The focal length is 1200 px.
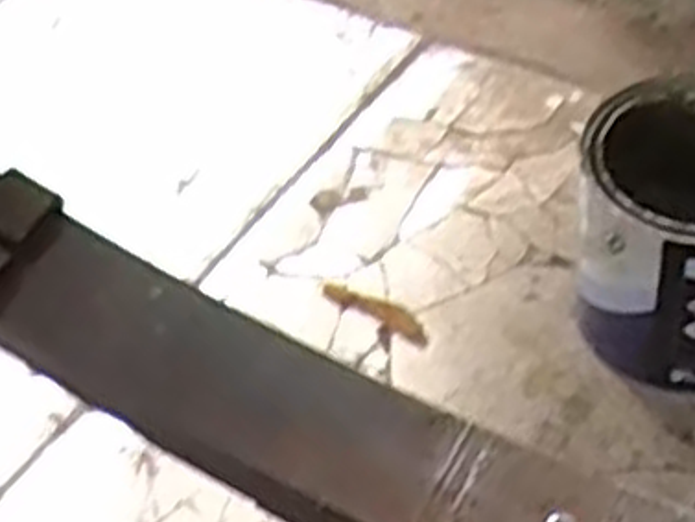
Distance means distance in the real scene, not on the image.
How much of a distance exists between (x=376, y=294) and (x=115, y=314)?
1.277 feet

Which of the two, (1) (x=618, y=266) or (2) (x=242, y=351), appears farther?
(1) (x=618, y=266)

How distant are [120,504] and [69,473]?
0.049 metres

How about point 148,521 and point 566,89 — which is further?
point 566,89

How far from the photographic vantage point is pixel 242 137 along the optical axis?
1006 mm

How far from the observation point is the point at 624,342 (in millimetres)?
789

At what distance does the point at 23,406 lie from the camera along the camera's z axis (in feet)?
2.838

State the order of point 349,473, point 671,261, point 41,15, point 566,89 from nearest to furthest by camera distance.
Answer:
point 349,473
point 671,261
point 566,89
point 41,15

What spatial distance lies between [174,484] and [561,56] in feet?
1.655

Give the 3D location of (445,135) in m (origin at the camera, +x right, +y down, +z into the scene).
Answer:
(0.080, -0.102, 0.977)

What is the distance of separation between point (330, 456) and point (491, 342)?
14.28 inches

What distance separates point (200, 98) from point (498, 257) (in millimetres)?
315

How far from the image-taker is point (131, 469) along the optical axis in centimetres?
80.3

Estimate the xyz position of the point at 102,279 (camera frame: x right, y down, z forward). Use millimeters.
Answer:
(-103, 8, 515)

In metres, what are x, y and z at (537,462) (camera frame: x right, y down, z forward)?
(0.078, 0.083, 0.489)

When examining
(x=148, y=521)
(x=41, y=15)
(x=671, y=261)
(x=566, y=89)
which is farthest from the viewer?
(x=41, y=15)

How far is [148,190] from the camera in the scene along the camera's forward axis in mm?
971

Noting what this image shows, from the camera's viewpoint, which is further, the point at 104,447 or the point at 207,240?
the point at 207,240

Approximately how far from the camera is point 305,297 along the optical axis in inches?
35.17

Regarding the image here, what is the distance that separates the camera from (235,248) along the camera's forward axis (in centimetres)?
94.2

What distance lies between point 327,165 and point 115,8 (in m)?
0.299

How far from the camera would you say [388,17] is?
1082mm

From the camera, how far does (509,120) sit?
0.976 meters
